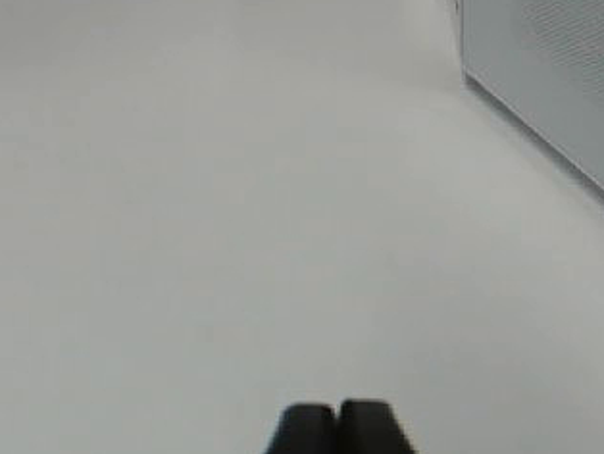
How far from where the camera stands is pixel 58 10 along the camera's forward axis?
25.33 inches

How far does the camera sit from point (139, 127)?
553 millimetres

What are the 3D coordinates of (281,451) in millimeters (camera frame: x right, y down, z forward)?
(-2, 24, 102)

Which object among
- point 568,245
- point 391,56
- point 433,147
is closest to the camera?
point 568,245

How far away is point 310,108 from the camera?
54.6 cm

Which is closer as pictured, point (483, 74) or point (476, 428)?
point (476, 428)

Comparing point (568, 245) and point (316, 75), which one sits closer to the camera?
point (568, 245)

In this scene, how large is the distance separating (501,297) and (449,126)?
12.1cm

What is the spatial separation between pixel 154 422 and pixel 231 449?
3.9 centimetres

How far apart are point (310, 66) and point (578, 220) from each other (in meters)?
0.193

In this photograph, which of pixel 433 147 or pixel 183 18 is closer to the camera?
pixel 433 147

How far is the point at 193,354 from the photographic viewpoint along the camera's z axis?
17.34 inches

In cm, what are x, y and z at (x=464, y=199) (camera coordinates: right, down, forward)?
(8.4, -1.4, 48.5)

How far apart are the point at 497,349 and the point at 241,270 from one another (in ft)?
0.431

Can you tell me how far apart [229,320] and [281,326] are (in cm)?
2.5

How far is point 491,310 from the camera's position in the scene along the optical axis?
437 mm

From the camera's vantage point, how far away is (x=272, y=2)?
62.1 centimetres

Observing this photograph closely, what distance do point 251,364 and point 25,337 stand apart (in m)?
0.113

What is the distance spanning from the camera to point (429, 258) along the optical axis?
46.1cm

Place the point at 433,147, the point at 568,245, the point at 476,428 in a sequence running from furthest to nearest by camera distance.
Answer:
the point at 433,147 > the point at 568,245 > the point at 476,428

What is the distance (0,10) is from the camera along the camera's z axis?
651mm

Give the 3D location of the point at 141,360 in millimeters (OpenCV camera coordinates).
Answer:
(-74, 62, 443)

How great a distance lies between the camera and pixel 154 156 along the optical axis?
535mm
